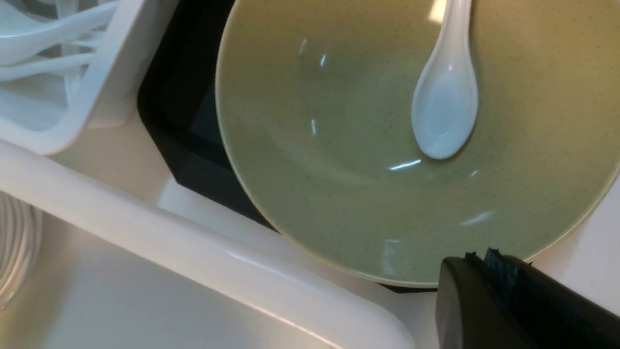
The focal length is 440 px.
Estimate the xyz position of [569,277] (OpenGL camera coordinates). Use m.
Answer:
(0.171, -0.065, -0.291)

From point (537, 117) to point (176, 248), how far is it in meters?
0.214

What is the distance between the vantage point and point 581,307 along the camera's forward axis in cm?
8.7

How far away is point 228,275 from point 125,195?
0.212 feet

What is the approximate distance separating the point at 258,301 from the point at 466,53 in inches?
8.04

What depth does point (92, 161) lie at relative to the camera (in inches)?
14.01

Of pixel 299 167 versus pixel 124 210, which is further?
pixel 299 167

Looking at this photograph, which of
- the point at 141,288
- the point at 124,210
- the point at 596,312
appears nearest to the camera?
the point at 596,312

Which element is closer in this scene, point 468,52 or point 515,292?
point 515,292

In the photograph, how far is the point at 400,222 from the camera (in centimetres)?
27.8

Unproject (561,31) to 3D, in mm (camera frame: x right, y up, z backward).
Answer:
(139, 83, -245)

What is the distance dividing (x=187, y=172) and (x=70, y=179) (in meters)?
0.120

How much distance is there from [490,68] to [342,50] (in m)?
0.099

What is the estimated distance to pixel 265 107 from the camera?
0.278 metres

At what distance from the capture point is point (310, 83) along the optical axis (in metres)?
0.304

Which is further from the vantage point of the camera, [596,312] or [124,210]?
[124,210]

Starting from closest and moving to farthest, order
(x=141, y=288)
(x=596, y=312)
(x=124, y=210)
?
1. (x=596, y=312)
2. (x=124, y=210)
3. (x=141, y=288)

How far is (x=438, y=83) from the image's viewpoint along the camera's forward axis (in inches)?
11.52

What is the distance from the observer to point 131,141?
35.0cm

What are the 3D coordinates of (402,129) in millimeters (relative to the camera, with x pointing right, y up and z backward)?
(64, 36, -311)

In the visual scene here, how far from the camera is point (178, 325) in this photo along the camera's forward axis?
335 mm

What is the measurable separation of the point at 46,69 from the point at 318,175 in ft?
0.710

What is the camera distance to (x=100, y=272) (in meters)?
0.350
